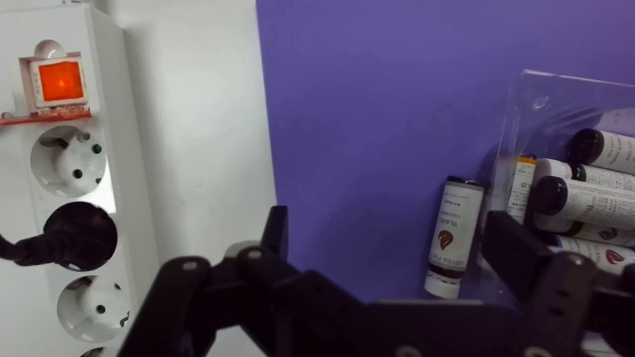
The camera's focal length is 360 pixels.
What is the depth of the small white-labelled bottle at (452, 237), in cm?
22.2
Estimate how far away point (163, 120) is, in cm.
24.1
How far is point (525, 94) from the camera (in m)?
0.25
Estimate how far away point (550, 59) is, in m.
0.25
